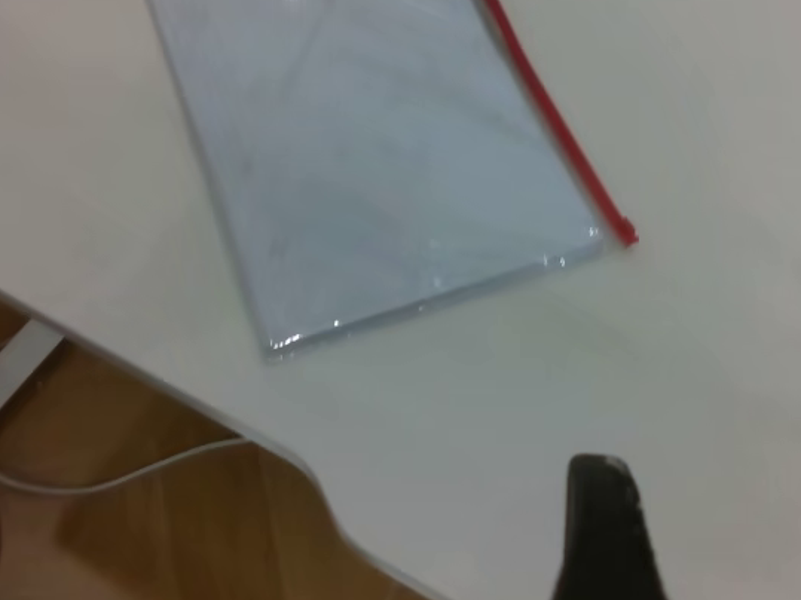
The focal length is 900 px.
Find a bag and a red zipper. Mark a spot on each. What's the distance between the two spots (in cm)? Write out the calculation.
Bag: pixel (375, 129), depth ≈ 59.6 cm
Red zipper: pixel (538, 100), depth ≈ 61.6 cm
Difference in the image plane ≈ 11.2 cm
Depth difference = 61.6 − 59.6 = 2.0 cm
Total distance = √(difference in the image plane² + depth difference²) = √(11.2² + 2.0²) = 11.4 cm
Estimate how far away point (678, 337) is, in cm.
52.9
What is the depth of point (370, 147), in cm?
58.9
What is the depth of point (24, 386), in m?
1.36
